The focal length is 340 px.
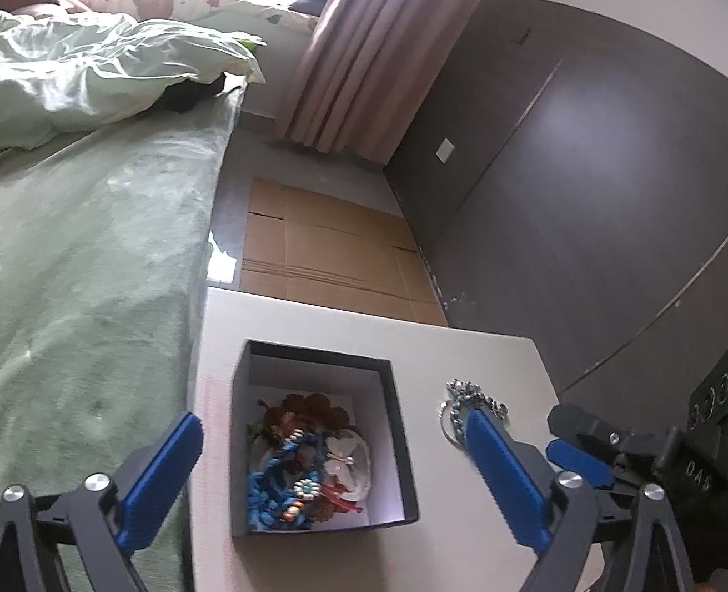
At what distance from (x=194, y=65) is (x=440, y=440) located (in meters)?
0.693

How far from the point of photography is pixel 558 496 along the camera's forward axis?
0.205 ft

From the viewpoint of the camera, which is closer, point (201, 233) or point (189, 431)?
point (189, 431)

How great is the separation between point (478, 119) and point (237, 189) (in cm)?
95.1

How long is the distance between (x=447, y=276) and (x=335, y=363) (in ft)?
3.442

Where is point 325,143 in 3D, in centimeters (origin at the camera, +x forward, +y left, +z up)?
(149.5, 17.2, 72.4)

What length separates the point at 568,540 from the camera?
4.6 centimetres

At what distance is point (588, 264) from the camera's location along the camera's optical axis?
0.717m

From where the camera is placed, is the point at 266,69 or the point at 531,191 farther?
the point at 266,69

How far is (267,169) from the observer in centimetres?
132.0

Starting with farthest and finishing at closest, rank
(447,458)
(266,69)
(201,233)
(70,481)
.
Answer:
(266,69)
(201,233)
(447,458)
(70,481)

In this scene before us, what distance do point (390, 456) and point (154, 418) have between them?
166 mm

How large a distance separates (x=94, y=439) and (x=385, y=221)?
1374 mm

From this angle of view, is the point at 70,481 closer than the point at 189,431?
No

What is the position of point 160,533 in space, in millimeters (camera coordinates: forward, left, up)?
(145, 124, -147)

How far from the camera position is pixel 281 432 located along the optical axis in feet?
0.669

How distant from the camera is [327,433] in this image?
222 mm

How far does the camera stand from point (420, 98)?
1.430 m

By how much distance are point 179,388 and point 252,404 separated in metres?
0.062

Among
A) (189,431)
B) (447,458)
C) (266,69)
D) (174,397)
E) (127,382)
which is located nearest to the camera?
(189,431)

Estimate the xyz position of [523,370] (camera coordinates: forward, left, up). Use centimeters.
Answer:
(41.7, -21.6, -9.7)

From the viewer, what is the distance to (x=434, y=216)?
1.340m

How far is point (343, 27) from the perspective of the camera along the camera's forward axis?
3.566 feet
